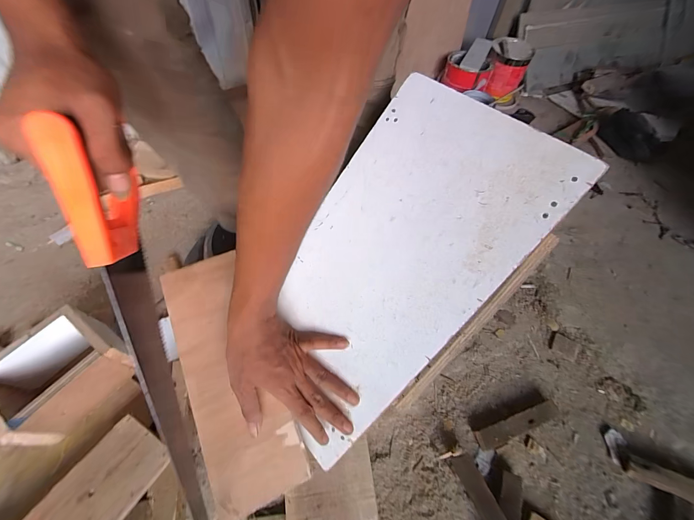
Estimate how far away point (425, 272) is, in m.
0.34
